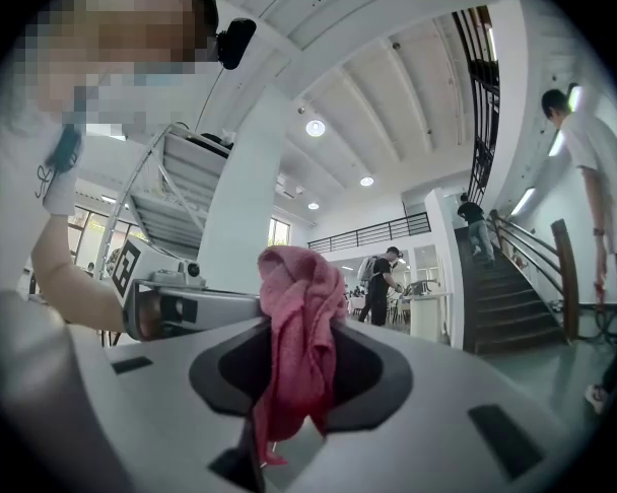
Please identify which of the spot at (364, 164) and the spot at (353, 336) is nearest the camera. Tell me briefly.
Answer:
Looks like the spot at (353, 336).
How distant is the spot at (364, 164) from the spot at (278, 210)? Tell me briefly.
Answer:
About 4.10 meters apart.
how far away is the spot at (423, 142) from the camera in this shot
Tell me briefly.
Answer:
I'd estimate 3.71 meters.
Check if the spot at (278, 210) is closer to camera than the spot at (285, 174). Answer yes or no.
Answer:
No.
